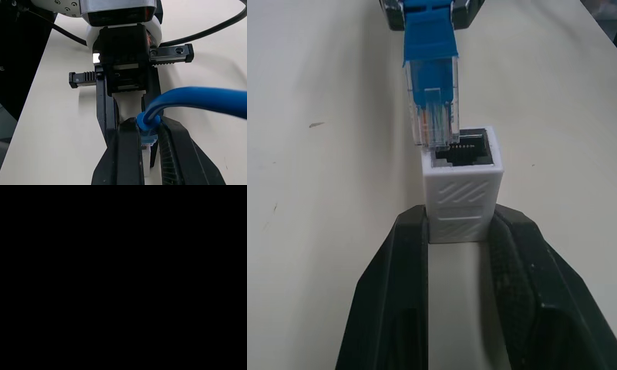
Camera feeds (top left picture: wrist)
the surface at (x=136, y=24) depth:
14 centimeters
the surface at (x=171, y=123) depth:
8 centimeters
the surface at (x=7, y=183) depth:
16 centimeters
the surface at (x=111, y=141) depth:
8 centimeters
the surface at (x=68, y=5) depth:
21 centimeters
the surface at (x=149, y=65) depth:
15 centimeters
